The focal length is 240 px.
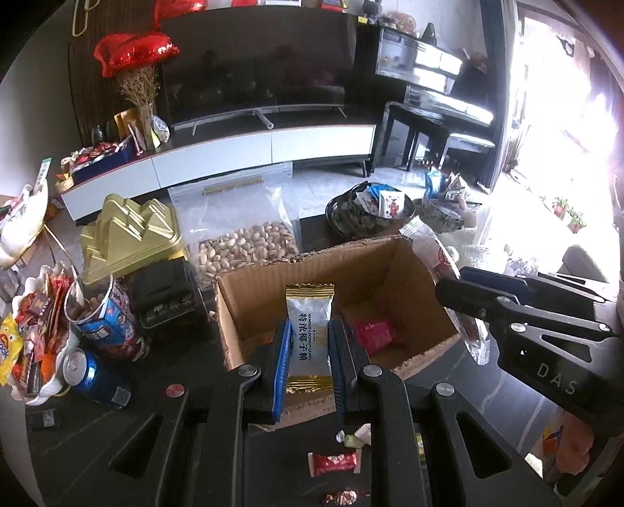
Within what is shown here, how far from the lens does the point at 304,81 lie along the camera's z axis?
119.3cm

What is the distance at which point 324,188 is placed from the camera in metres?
1.413

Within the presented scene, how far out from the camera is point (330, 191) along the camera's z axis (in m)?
1.395

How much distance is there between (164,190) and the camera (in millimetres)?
1091

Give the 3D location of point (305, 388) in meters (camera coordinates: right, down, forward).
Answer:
(-0.002, 0.064, 0.113)

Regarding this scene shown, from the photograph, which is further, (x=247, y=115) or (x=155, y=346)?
(x=247, y=115)

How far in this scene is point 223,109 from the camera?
115.2 cm

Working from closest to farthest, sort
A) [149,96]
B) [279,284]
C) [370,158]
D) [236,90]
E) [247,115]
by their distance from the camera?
[279,284] → [149,96] → [236,90] → [247,115] → [370,158]

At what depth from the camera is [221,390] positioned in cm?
6.4

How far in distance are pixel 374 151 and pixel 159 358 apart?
158.6cm

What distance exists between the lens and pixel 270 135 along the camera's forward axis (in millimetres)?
1118

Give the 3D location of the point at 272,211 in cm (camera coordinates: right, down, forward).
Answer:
(-6.5, -9.5, 41.3)

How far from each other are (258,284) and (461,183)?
553 millimetres

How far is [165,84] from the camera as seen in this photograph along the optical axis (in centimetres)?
86.3

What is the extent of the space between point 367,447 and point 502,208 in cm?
223.6

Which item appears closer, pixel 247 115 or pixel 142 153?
pixel 142 153

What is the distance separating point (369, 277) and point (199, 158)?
1.129 meters

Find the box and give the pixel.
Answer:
[426, 273]
